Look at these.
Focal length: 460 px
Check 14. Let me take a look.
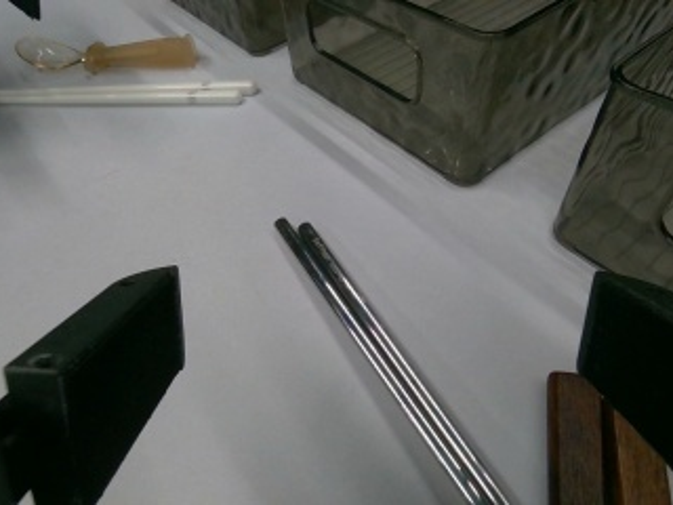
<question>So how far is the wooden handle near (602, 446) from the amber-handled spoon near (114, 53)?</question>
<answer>Around 35.8 cm, point to point.</answer>
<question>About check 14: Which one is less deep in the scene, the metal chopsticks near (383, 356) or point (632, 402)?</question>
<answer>Point (632, 402) sits closer.</answer>
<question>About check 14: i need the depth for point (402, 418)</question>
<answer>Looks like 15.4 cm.</answer>
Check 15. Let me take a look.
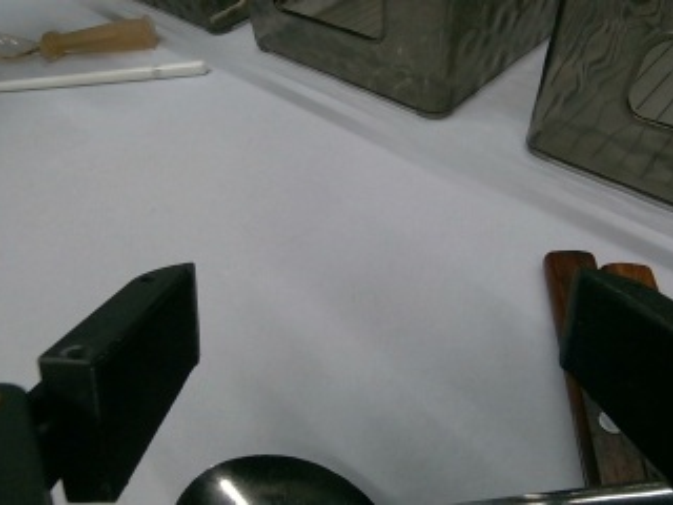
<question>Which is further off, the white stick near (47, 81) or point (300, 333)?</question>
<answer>the white stick near (47, 81)</answer>
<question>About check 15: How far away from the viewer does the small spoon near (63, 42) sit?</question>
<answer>I'd estimate 31.3 cm.</answer>
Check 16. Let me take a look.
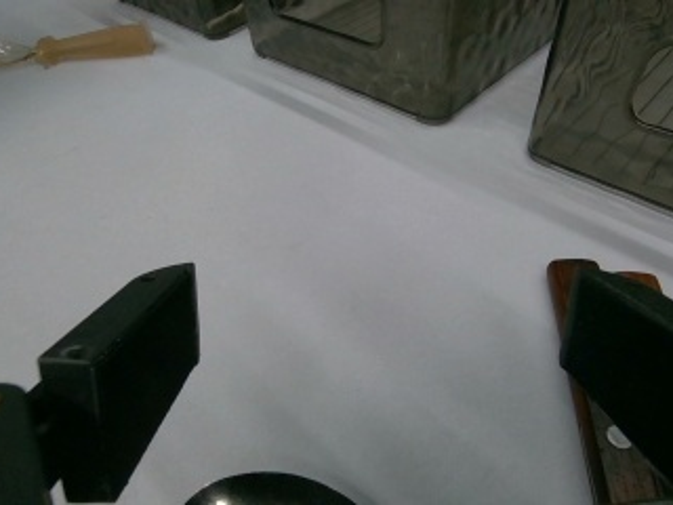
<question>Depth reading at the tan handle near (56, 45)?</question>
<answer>I'd estimate 31.1 cm.</answer>
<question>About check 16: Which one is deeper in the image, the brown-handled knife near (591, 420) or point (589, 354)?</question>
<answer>The brown-handled knife near (591, 420) is further away.</answer>
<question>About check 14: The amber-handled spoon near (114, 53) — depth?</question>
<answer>Its depth is about 31.8 cm.</answer>
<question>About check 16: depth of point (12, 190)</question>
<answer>Maybe 22.4 cm.</answer>
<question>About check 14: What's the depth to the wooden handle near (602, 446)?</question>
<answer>Somewhere near 14.2 cm.</answer>
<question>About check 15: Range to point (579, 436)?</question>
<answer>It's about 12.0 cm away.</answer>
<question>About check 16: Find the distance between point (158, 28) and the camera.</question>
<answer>It's roughly 34.4 cm from the lens.</answer>
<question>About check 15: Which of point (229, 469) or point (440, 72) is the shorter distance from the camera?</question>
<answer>Point (229, 469), it seems.</answer>
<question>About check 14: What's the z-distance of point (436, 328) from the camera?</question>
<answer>17.4 cm or so.</answer>
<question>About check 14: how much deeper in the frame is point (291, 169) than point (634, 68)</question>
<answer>Depth difference is 8.7 cm.</answer>
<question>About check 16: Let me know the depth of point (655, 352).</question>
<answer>About 7.1 cm.</answer>
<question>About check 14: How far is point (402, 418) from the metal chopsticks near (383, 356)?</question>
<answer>Straight line: 2.3 cm.</answer>
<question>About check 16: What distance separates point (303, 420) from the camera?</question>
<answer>13.1 cm.</answer>
